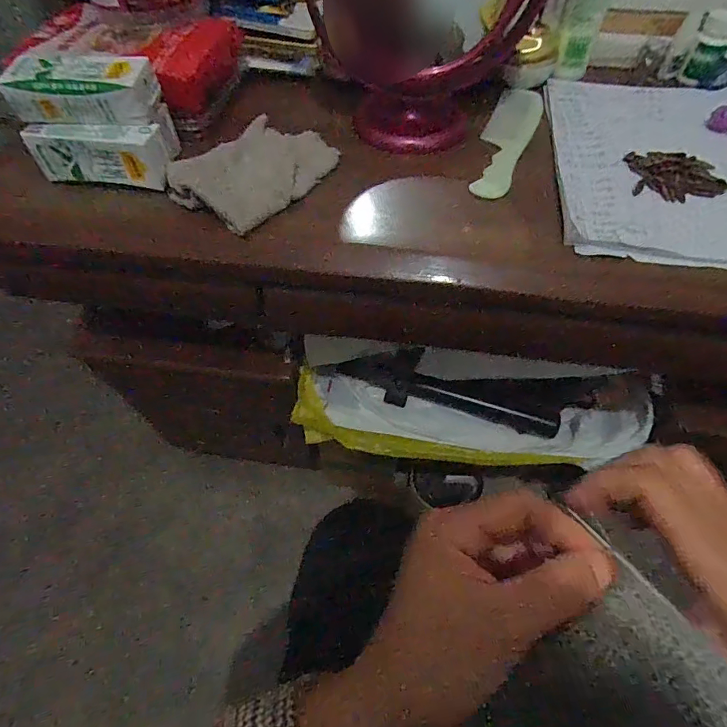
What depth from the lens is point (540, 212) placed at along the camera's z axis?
41.6 centimetres

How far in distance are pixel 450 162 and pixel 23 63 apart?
1.288 ft

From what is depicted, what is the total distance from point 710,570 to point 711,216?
351mm

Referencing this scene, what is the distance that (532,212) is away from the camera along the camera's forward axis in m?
0.417

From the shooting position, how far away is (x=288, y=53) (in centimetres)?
55.6

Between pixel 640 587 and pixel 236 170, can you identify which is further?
pixel 236 170

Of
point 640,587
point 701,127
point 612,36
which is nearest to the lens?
point 640,587

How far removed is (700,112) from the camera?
512 millimetres

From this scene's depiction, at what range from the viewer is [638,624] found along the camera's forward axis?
0.175 meters

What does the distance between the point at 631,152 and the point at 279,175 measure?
352mm

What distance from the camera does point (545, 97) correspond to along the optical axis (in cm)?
52.9

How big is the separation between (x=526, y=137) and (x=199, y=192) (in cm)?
33.8

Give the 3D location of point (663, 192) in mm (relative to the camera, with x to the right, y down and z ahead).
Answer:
(278, -159, 424)

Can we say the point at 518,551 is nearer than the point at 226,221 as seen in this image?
Yes

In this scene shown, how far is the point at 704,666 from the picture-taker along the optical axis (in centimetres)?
16.4

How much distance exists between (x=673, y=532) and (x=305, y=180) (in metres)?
0.388

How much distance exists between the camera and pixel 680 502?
200 millimetres

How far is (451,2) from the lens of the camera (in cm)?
70.8

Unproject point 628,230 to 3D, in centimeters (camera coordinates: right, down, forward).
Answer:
(22.9, -11.5, 39.7)

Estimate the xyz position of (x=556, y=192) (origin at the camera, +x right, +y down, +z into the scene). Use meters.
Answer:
(0.180, -0.160, 0.428)

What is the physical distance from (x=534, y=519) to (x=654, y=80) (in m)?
0.619

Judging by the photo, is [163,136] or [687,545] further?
[163,136]

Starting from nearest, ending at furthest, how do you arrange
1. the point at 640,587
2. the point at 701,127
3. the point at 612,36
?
1. the point at 640,587
2. the point at 701,127
3. the point at 612,36
